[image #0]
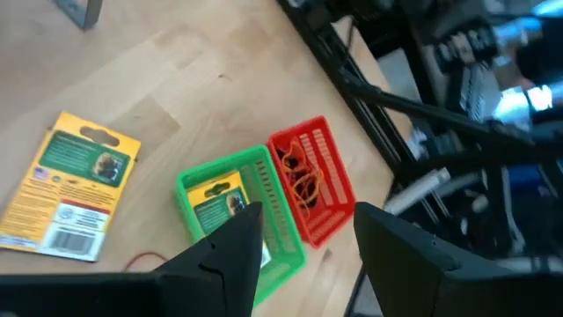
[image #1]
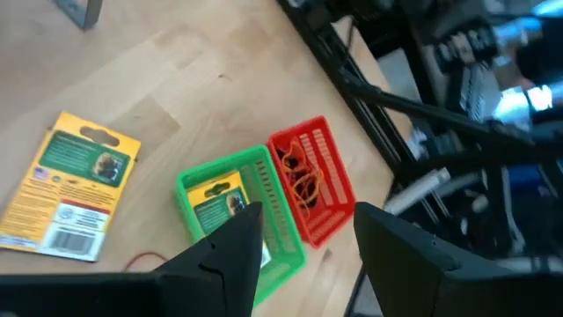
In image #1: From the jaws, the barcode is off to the left as seen in the photo.
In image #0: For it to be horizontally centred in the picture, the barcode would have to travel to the right.
